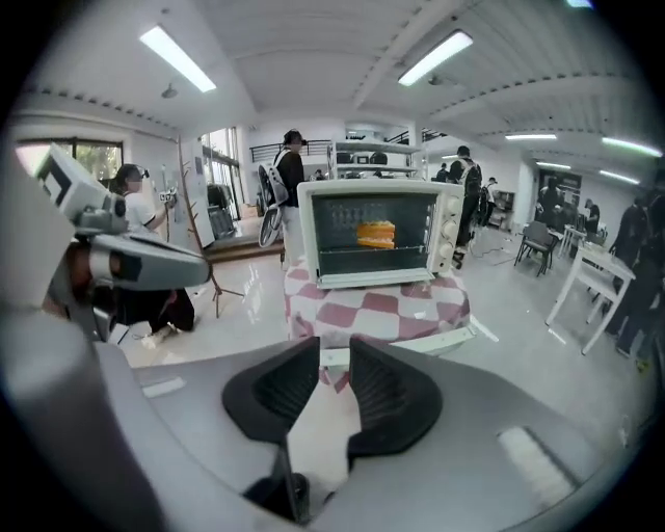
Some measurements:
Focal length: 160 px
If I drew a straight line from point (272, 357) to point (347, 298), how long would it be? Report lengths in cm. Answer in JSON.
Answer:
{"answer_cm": 32.9}
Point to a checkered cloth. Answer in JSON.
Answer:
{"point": [378, 309]}
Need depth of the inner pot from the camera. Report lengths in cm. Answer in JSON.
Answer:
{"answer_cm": null}
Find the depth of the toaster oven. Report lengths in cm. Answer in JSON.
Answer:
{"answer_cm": 42.9}
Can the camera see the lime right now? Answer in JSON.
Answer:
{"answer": false}
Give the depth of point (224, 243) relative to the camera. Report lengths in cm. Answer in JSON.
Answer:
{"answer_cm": 289.8}
